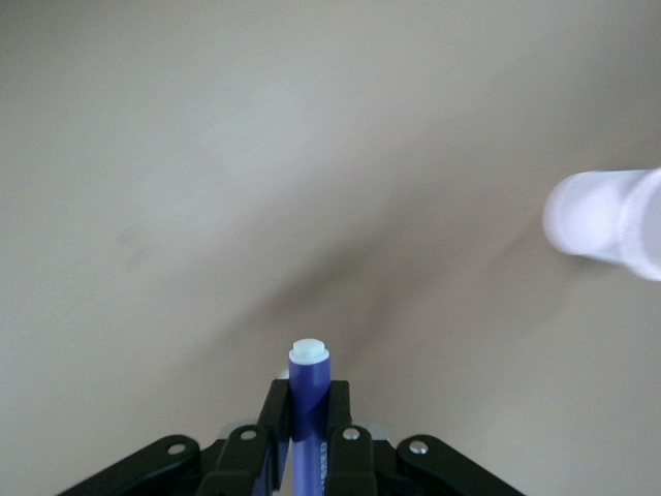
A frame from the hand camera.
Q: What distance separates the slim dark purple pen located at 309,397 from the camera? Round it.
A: 15 centimetres
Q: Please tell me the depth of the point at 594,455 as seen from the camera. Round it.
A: 45 centimetres
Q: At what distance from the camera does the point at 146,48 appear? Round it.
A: 31 centimetres
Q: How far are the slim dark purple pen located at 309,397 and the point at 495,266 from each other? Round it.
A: 29 centimetres
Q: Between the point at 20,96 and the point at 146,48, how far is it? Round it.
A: 10 centimetres
